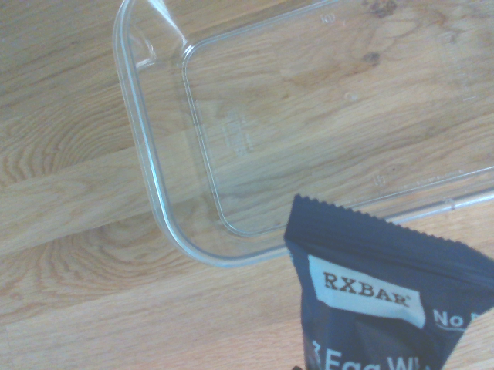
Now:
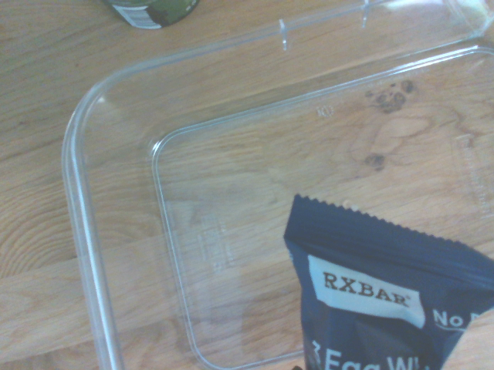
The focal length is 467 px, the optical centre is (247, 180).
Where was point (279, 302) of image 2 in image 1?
[291, 178]
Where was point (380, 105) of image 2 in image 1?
[375, 12]
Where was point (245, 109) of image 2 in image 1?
[260, 21]
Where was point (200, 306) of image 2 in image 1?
[226, 184]
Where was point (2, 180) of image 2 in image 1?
[59, 89]
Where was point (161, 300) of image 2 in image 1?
[194, 181]
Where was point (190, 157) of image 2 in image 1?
[214, 63]
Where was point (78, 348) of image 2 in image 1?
[126, 221]
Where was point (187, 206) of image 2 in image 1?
[213, 103]
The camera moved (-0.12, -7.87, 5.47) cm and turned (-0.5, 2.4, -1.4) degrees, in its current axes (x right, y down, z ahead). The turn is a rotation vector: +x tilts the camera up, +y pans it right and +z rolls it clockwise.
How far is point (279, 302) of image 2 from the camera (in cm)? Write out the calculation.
Match in image 1: (291, 178)
Lens distortion: small
With the camera's turn undone = (291, 178) rotated by (0.5, -2.4, 1.4) degrees = (271, 175)
Disparity in y = 175 − 302 = -127 px
Pixels from centre = 175 − 180 = -5 px
Depth = (focal length × move down − pixels from centre × move ahead) ÷ disparity = (467 × (-7.87) − (-5) × 5.47) ÷ (-127) = (-3675.29 − (-27.35)) ÷ (-127) = -3647.94 ÷ (-127) = 28.7 cm
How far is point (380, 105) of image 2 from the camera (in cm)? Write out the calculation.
Match in image 1: (375, 12)
Lens distortion: small
With the camera's turn undone = (375, 12) rotated by (0.5, -2.4, 1.4) degrees = (359, 12)
Disparity in y = 12 − 105 = -93 px
Pixels from centre = 12 − 180 = -168 px
Depth = (focal length × move down − pixels from centre × move ahead) ÷ disparity = (467 × (-7.87) − (-168) × 5.47) ÷ (-93) = (-3675.29 − (-918.96)) ÷ (-93) = -2756.33 ÷ (-93) = 29.6 cm
